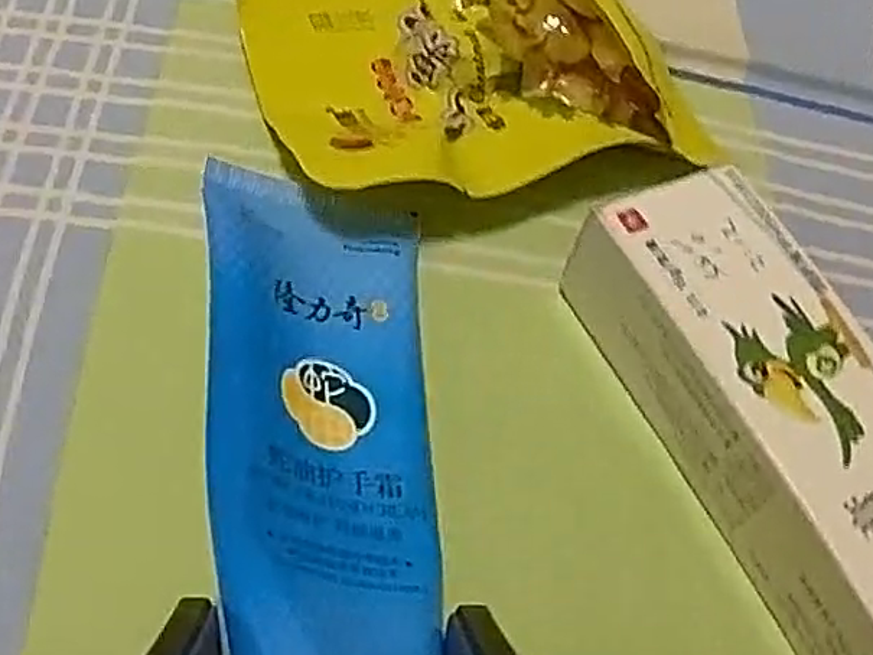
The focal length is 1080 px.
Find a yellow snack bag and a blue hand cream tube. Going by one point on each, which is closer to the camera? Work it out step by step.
Yellow snack bag: pixel (475, 64), depth ≈ 23.0 cm
Blue hand cream tube: pixel (322, 514), depth ≈ 16.3 cm
Comparison: 16.3 < 23.0
Answer: blue hand cream tube
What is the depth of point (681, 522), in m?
0.20
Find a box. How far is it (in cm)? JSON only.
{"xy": [764, 390], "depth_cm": 18.1}
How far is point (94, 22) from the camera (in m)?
0.24
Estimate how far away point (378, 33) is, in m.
0.24
